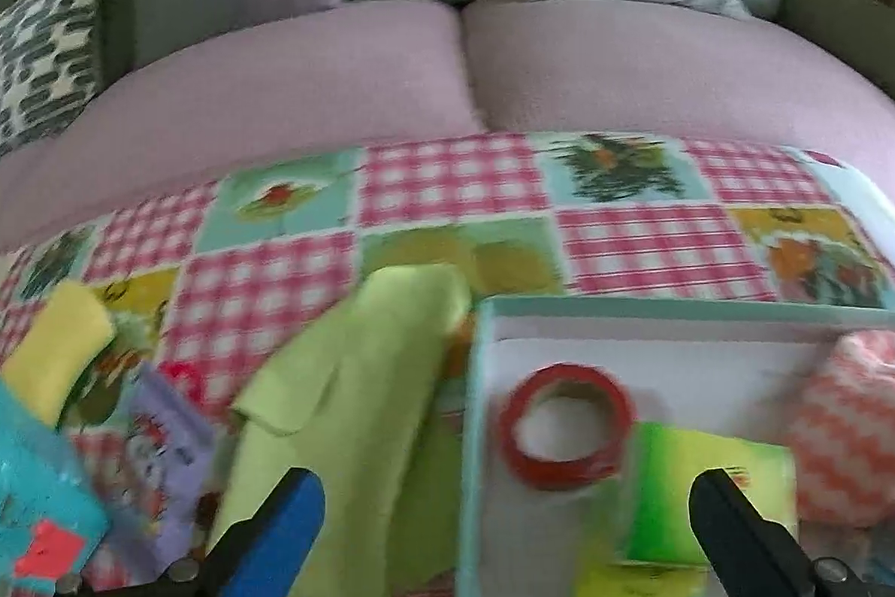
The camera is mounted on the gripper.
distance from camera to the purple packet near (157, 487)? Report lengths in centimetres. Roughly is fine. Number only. 14
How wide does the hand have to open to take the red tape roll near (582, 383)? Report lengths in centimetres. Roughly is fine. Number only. 6
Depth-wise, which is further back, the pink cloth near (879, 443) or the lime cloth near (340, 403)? lime cloth
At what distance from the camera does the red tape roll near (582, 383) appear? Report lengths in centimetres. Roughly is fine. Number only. 20
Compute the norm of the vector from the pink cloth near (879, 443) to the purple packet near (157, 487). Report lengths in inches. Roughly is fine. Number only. 11
